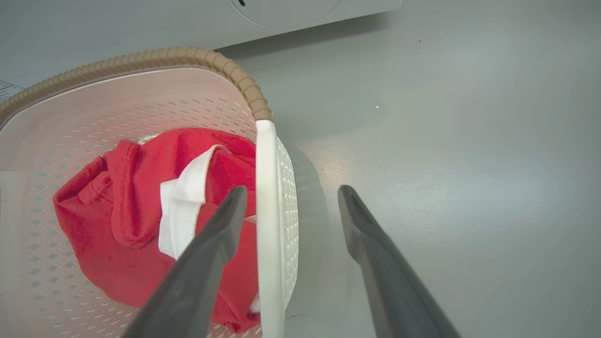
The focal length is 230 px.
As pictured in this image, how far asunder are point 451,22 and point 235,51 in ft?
0.895

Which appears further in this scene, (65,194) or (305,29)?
(305,29)

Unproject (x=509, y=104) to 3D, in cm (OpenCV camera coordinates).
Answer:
(21.9, -8.6, 23.4)

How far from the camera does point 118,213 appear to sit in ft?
0.723

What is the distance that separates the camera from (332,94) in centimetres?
28.1

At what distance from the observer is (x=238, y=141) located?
22.1 centimetres

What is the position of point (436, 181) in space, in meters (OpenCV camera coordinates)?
(0.141, -0.005, 0.239)

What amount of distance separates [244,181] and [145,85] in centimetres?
11.6

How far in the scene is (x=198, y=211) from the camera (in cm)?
16.4

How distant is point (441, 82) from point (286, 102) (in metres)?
0.179

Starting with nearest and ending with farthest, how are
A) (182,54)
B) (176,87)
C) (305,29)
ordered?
1. (182,54)
2. (176,87)
3. (305,29)

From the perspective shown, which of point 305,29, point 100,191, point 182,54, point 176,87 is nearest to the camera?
point 182,54

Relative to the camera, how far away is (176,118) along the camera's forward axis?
0.229 metres

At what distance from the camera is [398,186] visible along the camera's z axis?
24.7 cm

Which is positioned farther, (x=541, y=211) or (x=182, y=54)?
(x=541, y=211)

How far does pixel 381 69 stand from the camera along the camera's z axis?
0.893ft

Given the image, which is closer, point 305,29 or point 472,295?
point 472,295

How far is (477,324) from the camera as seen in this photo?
20.7cm

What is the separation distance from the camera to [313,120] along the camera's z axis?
11.06 inches

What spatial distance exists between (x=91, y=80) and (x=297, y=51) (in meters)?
0.223

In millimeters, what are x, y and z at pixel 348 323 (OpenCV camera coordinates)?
(48, 140, 232)

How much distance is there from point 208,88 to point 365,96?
0.577ft

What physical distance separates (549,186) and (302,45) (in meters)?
0.314
